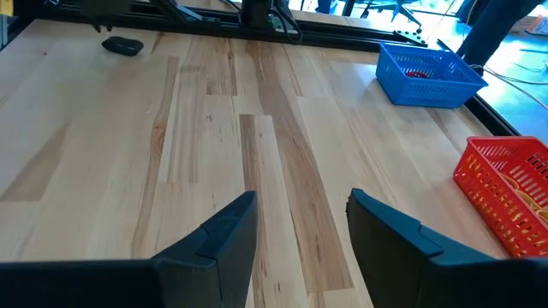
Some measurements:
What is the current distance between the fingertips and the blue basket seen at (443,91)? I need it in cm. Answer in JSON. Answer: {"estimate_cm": 42.8}
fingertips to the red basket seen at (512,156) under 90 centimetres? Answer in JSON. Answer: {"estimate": true}
